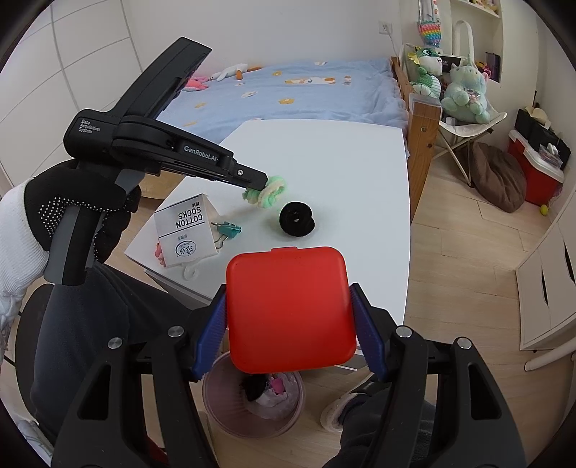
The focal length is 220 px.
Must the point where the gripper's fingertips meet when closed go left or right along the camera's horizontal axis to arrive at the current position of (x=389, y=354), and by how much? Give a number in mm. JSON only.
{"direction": "right", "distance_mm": 36}

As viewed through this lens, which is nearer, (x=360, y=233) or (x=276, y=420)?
(x=360, y=233)

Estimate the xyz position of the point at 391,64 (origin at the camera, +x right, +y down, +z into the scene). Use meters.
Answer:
(0.619, -1.009, 0.928)

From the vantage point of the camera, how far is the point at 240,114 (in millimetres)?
681

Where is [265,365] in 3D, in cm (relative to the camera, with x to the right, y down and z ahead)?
(-1.1, 6.2, 9.0)

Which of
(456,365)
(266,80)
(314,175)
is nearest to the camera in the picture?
(456,365)

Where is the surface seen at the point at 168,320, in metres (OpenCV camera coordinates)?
(-0.263, 0.192, 0.409)

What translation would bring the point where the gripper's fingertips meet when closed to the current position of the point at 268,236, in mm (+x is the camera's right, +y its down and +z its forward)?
(-22, -33, 104)

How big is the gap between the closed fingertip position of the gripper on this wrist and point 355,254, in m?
0.098

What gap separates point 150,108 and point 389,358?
179 millimetres

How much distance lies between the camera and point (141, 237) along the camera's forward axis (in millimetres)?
269

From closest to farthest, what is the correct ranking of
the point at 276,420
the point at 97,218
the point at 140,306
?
1. the point at 97,218
2. the point at 140,306
3. the point at 276,420

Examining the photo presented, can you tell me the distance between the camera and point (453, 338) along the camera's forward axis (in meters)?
0.495

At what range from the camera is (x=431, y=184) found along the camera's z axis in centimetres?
91.9

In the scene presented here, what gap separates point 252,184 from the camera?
0.201 m

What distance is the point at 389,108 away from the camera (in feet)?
1.499

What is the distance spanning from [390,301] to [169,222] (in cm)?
23.6

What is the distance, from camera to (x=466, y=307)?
1.777ft

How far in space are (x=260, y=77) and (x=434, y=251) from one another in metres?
1.415

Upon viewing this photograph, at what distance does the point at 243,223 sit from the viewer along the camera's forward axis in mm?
251

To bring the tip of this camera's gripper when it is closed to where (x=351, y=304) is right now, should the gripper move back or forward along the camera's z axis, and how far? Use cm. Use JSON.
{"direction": "back", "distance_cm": 2.7}

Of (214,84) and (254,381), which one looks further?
(214,84)

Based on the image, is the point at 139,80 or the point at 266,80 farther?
the point at 266,80

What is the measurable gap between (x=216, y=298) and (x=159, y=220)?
0.171 meters

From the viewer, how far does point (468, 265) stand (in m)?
0.630

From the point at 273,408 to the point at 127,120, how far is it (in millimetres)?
636

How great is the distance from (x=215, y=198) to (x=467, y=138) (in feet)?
3.695
